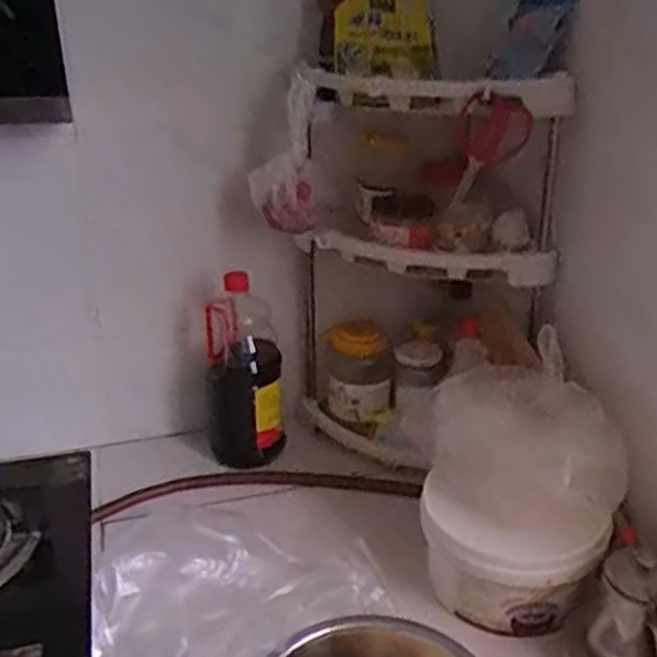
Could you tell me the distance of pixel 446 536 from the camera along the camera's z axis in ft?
2.703

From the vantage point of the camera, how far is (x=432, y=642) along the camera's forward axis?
0.750 meters

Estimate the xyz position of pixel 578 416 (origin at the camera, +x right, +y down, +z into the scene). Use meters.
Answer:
(0.258, 0.091, 0.785)

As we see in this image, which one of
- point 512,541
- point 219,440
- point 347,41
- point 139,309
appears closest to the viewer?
point 512,541

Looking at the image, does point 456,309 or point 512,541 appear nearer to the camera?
point 512,541

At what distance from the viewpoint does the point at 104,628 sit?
0.801 metres

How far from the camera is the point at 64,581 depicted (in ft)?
2.982

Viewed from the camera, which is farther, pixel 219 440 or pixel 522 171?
pixel 219 440

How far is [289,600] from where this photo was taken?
0.801m

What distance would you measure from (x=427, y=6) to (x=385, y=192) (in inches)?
9.69

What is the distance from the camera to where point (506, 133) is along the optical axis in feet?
2.864

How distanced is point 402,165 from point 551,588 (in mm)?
586

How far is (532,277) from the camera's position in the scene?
96.7cm

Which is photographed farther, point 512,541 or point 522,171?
point 522,171

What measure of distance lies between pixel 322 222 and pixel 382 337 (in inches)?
7.60

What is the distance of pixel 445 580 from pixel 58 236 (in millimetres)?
888

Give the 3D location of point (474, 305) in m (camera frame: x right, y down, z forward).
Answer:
(0.206, -0.033, 1.083)

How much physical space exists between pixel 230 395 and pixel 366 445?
0.720 feet

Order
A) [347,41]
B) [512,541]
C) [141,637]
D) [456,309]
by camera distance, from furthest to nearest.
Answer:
[456,309] → [347,41] → [141,637] → [512,541]

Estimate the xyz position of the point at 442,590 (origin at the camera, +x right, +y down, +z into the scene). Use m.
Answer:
(0.128, 0.294, 0.856)

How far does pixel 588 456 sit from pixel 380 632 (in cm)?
26.7

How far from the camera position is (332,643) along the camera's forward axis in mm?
752

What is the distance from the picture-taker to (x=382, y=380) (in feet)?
3.667
